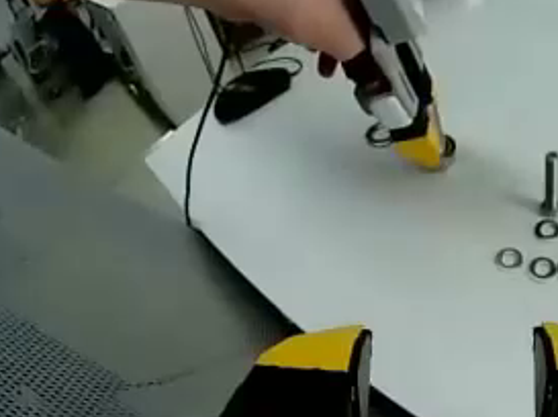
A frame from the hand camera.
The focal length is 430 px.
> How far into the scene is the washers @ <542, 266>, counting from the camera in mm? Digits only.
251
> Say which is more distant from the camera: the spot at pixel <395, 184> or the stud @ <550, 182>.
spot at pixel <395, 184>
> Range to the spot at pixel <436, 403> in mm? Digits only.
234
> Distance from camera to the spot at pixel <305, 187> minus distance to the spot at pixel <420, 133>: what is it in mm? Digits only.
115
